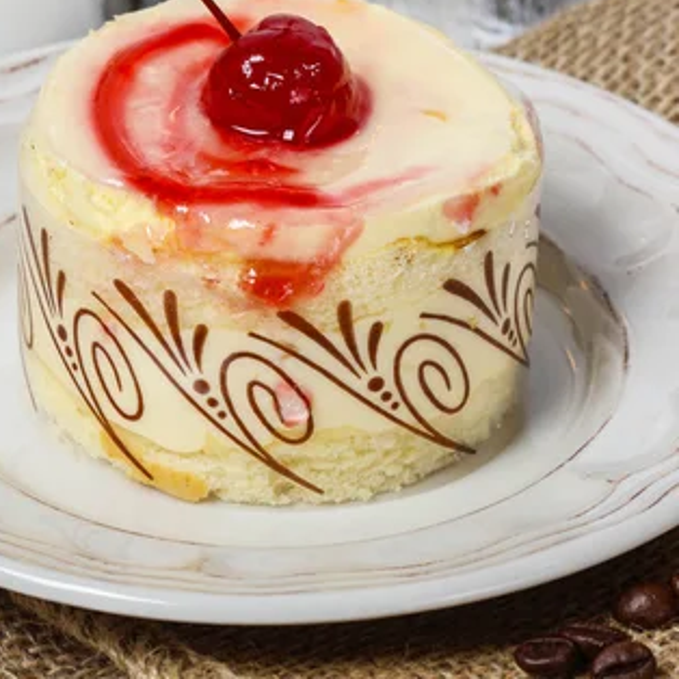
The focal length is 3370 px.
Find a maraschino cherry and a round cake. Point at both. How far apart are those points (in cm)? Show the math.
Maraschino cherry: pixel (262, 65), depth ~ 53.0 cm
Round cake: pixel (275, 249), depth ~ 51.7 cm
Gap across the image ~ 2.8 cm
Depth gap = 53.0 - 51.7 = 1.3 cm
Total distance = sqrt(gap across the image**2 + depth gap**2) = sqrt(2.8**2 + 1.3**2) = 3.1 cm
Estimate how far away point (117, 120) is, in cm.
54.4
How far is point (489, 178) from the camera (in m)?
0.527
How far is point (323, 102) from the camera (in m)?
0.529
